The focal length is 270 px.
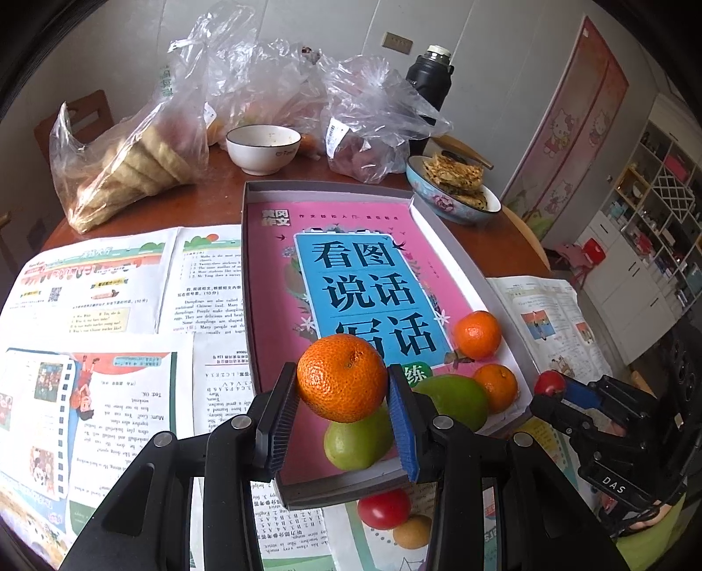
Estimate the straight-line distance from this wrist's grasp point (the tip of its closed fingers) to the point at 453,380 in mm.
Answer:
80

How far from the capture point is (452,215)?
38.5 centimetres

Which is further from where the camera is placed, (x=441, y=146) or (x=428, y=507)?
(x=441, y=146)

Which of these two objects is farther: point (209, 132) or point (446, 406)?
point (209, 132)

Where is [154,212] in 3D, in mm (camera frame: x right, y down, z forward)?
(-239, -110, 264)

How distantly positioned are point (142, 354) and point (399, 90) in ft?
1.676

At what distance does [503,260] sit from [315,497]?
1.350ft

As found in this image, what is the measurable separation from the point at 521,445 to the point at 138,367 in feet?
0.760

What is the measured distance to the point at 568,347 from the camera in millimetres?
290

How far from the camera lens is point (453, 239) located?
0.292 m

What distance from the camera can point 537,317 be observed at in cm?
30.8

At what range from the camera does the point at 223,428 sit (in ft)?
0.241

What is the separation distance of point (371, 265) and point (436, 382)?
14.1cm

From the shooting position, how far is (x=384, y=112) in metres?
0.334

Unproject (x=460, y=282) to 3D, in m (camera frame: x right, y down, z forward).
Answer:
(0.128, -0.020, 0.283)

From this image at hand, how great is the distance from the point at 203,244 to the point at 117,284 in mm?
101

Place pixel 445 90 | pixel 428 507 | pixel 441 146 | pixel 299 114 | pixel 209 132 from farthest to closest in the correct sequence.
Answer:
1. pixel 441 146
2. pixel 445 90
3. pixel 299 114
4. pixel 209 132
5. pixel 428 507

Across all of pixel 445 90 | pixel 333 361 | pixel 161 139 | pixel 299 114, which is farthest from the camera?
pixel 445 90

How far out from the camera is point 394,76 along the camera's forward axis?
34.1 centimetres

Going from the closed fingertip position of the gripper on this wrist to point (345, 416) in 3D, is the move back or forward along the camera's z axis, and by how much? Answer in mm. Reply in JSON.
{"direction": "back", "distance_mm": 29}

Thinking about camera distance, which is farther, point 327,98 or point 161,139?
point 327,98

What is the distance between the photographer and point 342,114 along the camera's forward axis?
1.114 ft

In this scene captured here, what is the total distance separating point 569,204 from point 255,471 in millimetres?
2633

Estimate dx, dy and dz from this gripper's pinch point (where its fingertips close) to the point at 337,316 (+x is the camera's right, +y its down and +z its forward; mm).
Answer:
(-7, -22, 89)

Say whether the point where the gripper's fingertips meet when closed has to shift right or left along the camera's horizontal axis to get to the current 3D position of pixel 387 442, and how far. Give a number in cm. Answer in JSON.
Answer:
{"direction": "right", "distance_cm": 2.3}

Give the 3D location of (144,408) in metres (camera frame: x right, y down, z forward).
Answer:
(-0.141, 0.076, 0.140)

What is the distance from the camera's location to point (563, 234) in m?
1.944
